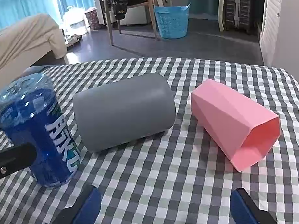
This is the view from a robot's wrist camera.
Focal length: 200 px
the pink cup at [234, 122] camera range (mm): 170
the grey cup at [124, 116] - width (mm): 69
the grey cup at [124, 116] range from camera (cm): 20
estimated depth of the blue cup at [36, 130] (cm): 15
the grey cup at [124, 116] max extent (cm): 10
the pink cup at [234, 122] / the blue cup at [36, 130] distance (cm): 17
